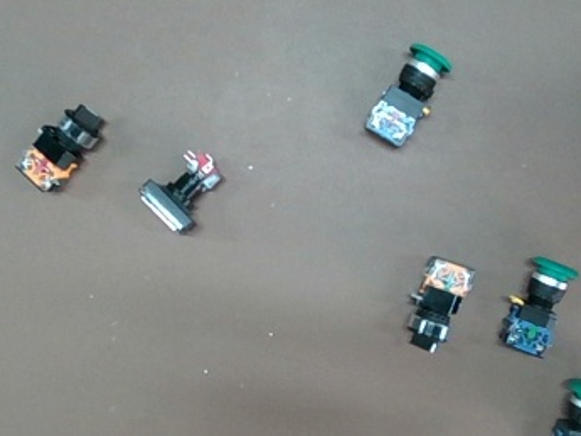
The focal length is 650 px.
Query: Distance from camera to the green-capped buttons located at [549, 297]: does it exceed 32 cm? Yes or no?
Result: yes
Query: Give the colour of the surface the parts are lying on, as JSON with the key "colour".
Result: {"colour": "brown"}
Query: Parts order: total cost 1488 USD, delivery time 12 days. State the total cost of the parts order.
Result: 1488 USD
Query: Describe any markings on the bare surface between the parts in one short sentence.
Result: It is mostly plain, with a few small white specks scattered on it.
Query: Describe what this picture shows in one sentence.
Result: Several electrical switches and push buttons, some with green caps, lie scattered on a plain brown surface.
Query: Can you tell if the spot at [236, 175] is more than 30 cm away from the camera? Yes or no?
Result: yes
